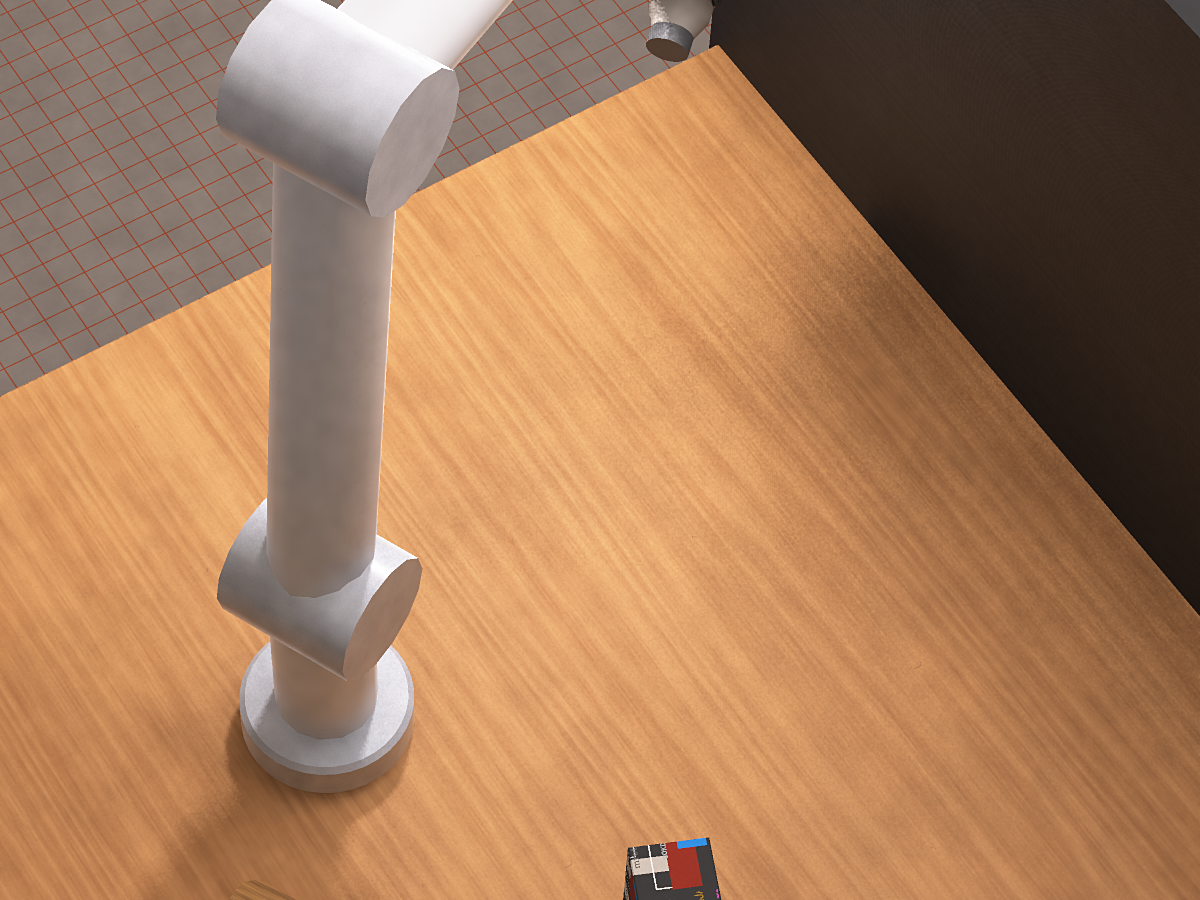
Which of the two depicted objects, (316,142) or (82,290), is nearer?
(316,142)

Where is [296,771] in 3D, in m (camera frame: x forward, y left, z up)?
(2.460, 0.210, -0.222)

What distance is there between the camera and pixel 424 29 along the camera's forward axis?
2000mm

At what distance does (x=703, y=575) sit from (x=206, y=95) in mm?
1484

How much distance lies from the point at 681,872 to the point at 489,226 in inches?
29.12

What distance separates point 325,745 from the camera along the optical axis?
2.466m

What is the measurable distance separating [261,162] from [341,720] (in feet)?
4.929

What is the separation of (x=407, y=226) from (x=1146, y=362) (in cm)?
60.6

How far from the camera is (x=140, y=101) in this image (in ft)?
12.777

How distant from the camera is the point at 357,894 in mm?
2444

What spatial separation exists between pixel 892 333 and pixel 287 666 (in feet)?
1.918

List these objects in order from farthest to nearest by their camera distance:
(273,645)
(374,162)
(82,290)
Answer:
(82,290) > (273,645) > (374,162)

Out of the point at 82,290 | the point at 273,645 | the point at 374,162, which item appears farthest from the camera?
the point at 82,290

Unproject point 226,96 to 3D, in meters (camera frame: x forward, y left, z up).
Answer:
(1.968, 0.206, 0.195)

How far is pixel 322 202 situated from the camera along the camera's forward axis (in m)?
2.006

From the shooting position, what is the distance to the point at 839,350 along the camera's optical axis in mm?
2705

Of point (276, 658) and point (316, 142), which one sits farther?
point (276, 658)

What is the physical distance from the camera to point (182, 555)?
2586mm

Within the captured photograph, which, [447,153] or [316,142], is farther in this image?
[447,153]

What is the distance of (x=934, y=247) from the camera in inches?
105.89

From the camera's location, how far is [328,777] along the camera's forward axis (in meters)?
2.462

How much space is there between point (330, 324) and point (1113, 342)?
26.30 inches

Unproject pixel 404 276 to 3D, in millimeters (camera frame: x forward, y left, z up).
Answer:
(2728, 150, 133)
